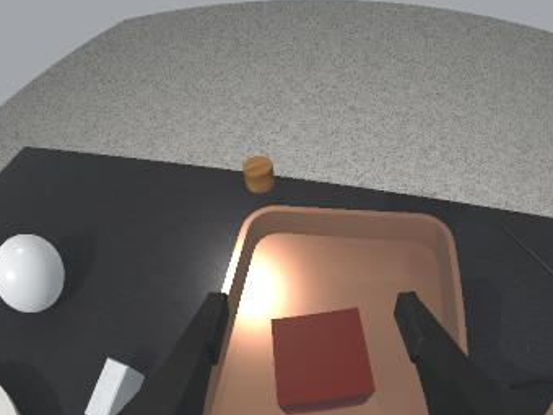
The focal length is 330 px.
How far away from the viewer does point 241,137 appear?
1.773 metres

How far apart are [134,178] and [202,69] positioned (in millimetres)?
2483

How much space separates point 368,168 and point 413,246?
131.2cm

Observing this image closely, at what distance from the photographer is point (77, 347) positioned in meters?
0.212

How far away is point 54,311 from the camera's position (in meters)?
0.235

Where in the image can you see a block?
(113, 391)

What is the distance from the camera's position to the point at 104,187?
13.25 inches

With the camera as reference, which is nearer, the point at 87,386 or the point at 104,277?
the point at 87,386

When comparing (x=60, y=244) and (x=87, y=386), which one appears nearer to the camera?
(x=87, y=386)

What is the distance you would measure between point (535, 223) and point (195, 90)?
234.6 centimetres

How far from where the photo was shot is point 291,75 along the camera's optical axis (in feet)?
7.299

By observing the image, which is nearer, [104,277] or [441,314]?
[441,314]

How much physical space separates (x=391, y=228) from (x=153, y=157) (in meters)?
1.736

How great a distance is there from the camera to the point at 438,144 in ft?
5.114

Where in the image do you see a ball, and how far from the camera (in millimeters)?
[28, 272], 200 millimeters

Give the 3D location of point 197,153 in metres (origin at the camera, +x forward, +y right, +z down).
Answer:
(1.724, -0.422, -0.285)

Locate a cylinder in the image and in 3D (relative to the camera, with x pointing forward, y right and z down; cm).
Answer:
(259,174), at (28.7, -1.5, -2.8)

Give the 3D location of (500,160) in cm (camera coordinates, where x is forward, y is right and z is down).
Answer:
(142.8, 114.9, -23.4)

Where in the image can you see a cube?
[321,362]

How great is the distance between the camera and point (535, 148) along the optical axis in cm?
145.3

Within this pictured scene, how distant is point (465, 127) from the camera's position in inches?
64.17
